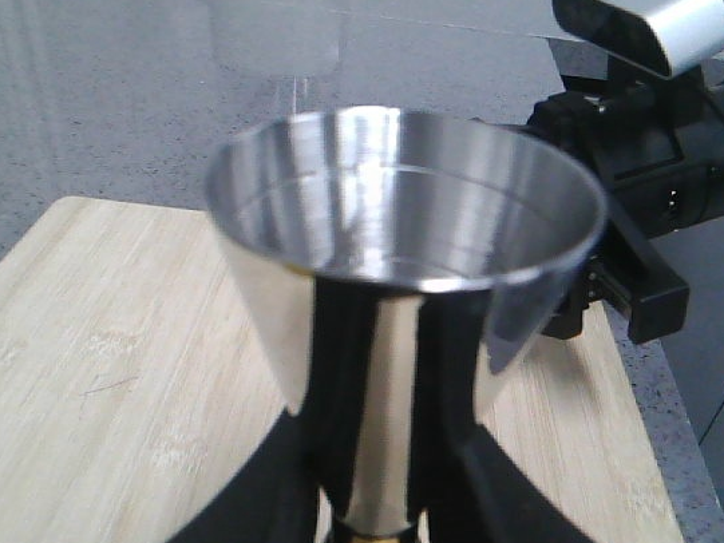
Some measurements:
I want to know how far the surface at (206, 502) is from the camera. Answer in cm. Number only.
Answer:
21.7
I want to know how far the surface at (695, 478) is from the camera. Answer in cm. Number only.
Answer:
26.0
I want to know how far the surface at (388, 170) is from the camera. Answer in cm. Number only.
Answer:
10.1
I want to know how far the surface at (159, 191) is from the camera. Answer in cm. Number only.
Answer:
39.8
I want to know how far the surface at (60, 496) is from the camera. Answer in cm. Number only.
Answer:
21.5
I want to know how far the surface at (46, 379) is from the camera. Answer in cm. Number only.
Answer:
25.2
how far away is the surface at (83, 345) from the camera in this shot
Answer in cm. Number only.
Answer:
26.8
